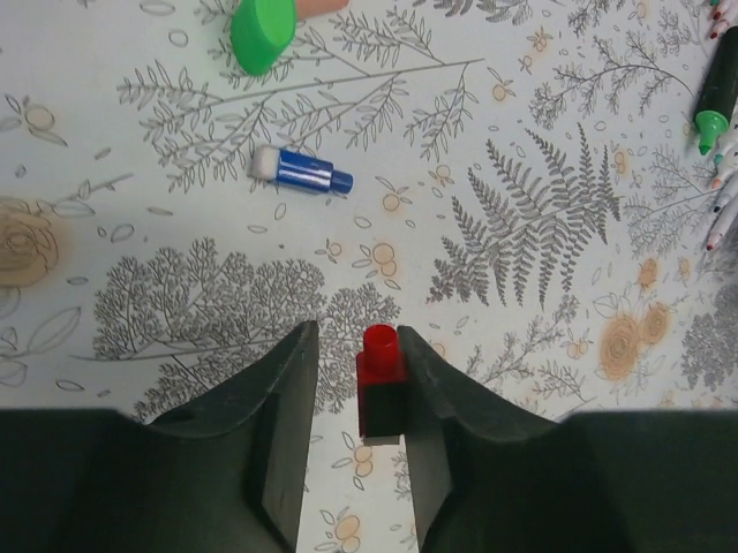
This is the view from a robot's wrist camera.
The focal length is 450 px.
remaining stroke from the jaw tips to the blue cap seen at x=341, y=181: 3 in
